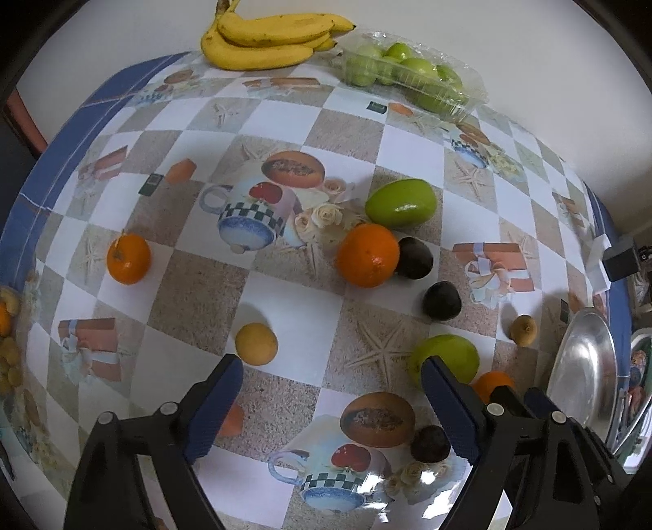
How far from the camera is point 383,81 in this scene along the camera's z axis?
0.744 feet

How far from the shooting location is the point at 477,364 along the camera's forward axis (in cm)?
13.7

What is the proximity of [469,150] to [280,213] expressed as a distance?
0.733 feet

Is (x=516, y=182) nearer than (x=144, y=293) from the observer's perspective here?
No

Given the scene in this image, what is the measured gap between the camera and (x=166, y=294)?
152 millimetres

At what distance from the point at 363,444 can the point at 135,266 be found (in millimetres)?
196

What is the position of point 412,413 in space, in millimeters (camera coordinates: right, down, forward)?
(57, 88, 151)

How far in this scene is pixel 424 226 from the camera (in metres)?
0.188

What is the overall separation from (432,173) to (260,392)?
9.05 inches

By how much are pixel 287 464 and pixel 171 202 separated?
217 mm

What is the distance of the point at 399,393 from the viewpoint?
0.154m

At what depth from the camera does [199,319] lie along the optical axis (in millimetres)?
151

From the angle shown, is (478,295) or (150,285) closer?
(150,285)

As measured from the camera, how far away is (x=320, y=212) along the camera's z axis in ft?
0.592

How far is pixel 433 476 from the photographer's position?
13.8cm

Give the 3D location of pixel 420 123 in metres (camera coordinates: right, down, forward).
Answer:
(0.100, -0.182, 0.223)

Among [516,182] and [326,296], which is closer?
[326,296]

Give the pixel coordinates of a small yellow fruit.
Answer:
(256, 343)
